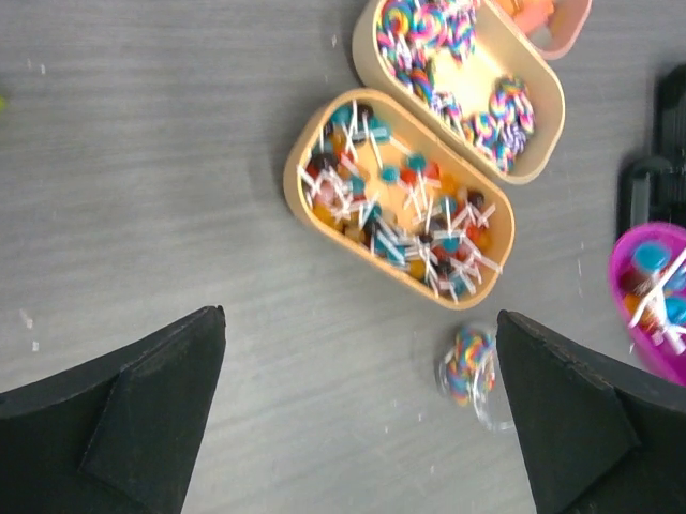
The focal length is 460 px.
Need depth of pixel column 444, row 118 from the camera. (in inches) In this image, the depth of pixel column 444, row 118 is roughly 14.5 inches.
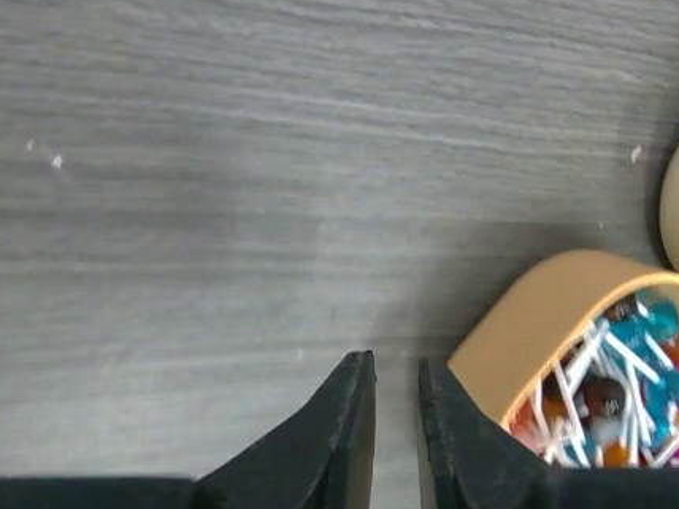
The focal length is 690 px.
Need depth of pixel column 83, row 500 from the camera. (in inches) In this image, the depth of pixel column 83, row 500 is roughly 1.3 inches.
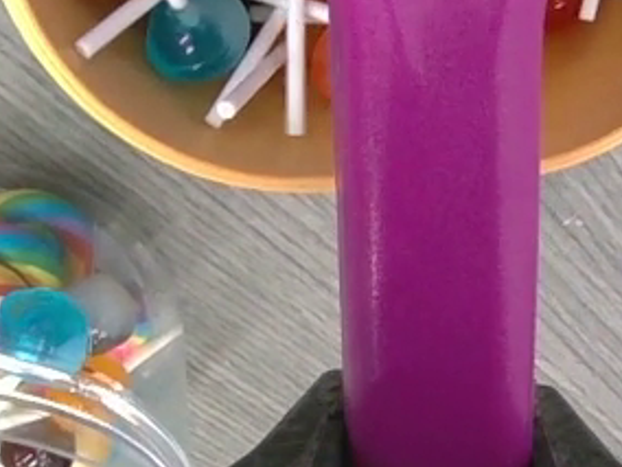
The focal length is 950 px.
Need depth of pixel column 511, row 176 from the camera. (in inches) In this image, the depth of pixel column 511, row 176 is roughly 4.0 inches.
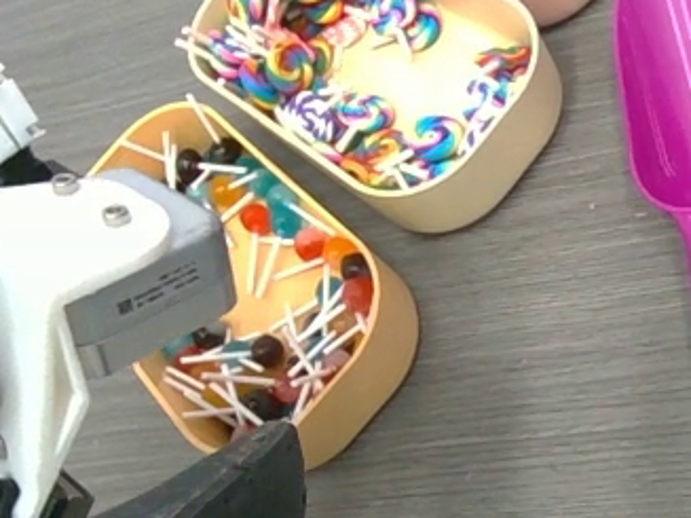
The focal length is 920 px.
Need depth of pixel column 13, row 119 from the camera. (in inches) In this image, the depth of pixel column 13, row 119 is roughly 9.0 inches.
